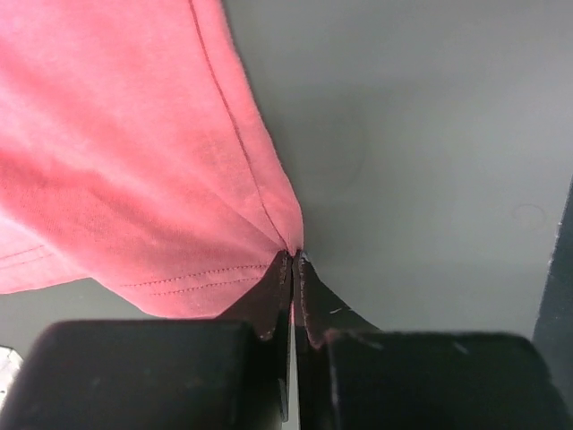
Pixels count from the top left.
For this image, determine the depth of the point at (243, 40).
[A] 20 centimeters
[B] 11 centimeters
[B] 11 centimeters
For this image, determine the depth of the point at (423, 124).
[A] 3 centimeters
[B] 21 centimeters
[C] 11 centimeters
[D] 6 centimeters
[C] 11 centimeters
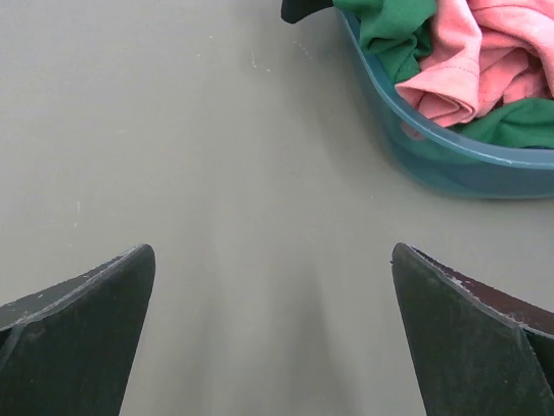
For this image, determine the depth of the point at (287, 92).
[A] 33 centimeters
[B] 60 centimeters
[A] 33 centimeters
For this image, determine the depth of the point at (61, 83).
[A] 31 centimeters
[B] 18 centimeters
[A] 31 centimeters
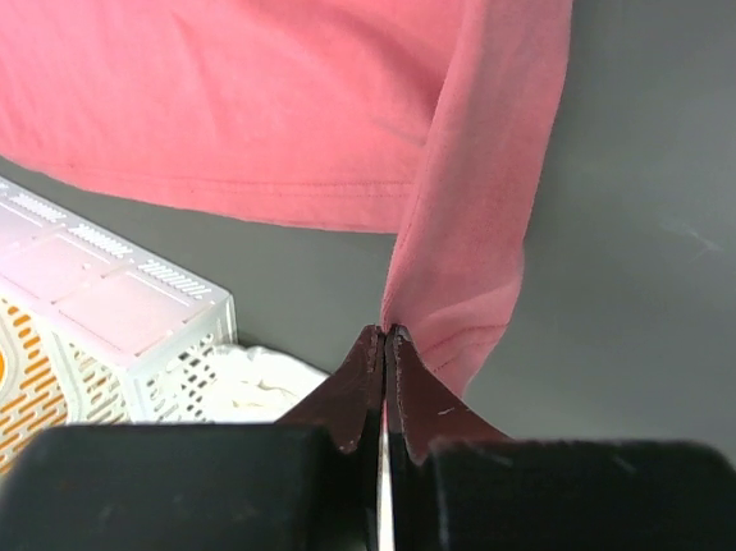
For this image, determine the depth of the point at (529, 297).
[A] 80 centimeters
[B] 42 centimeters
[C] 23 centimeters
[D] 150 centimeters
[C] 23 centimeters
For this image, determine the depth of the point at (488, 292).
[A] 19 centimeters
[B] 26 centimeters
[A] 19 centimeters
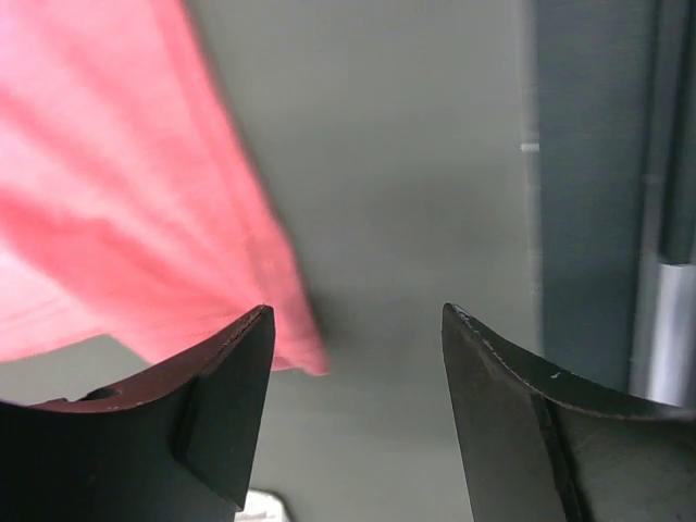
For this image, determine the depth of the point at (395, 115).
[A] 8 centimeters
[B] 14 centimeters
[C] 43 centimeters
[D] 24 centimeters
[B] 14 centimeters
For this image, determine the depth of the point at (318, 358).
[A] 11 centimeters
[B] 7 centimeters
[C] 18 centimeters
[C] 18 centimeters
